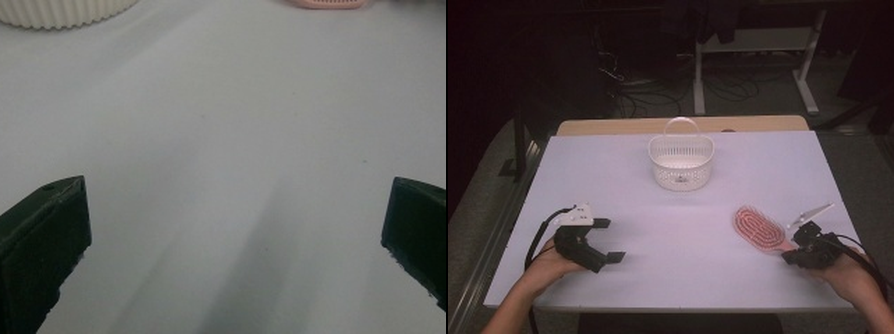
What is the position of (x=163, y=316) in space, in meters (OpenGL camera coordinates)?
(-0.025, -0.062, -0.124)

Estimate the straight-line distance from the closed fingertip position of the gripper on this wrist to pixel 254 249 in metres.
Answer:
0.048

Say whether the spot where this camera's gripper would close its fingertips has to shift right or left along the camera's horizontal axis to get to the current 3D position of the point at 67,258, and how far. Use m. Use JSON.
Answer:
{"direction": "left", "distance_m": 0.046}

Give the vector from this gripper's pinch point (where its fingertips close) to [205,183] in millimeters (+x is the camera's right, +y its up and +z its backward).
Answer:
(-14, -1, -51)

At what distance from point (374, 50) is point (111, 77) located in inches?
8.92

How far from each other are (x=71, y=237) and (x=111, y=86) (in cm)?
13.8

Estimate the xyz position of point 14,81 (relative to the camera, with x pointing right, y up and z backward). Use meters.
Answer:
(-0.131, 0.054, -0.183)

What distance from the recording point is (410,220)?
3.11 inches

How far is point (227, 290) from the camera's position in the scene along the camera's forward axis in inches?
5.31

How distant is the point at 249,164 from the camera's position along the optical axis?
0.177 m

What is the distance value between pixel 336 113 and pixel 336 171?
52 millimetres

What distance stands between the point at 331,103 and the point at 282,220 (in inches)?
4.23

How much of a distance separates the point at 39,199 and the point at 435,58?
335 millimetres

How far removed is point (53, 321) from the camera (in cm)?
11.6

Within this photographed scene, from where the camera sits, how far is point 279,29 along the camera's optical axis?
269 millimetres

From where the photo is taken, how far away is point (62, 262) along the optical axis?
0.076 metres

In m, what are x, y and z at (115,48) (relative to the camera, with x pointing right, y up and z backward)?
(-0.079, 0.087, -0.218)

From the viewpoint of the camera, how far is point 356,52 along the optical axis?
10.56 inches

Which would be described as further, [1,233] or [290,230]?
[290,230]

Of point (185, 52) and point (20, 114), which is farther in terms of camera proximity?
point (185, 52)

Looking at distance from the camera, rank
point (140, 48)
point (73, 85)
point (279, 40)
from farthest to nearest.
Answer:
point (279, 40) > point (140, 48) > point (73, 85)

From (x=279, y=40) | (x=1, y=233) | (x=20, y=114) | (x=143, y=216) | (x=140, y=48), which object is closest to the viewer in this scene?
(x=1, y=233)

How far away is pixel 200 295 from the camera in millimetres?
132

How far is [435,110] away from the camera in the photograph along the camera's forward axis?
237 mm

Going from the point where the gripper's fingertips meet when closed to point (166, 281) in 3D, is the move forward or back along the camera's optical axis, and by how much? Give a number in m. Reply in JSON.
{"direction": "forward", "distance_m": 0.019}

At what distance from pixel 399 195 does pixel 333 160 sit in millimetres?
111

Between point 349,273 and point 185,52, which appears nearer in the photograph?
point 349,273
